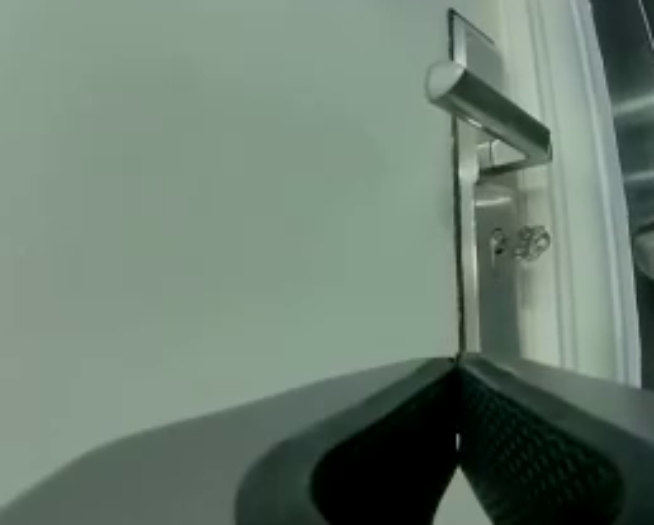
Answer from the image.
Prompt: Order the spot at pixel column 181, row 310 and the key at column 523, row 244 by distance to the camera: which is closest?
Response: The spot at pixel column 181, row 310

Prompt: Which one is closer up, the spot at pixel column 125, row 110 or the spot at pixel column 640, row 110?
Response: The spot at pixel column 125, row 110

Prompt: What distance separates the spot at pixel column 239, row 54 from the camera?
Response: 0.169m

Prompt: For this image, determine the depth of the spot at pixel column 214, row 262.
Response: 0.166m

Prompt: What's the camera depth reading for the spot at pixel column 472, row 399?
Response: 0.098m

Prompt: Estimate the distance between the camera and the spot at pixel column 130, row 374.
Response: 0.146m

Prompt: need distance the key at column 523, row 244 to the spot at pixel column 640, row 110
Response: 0.434m

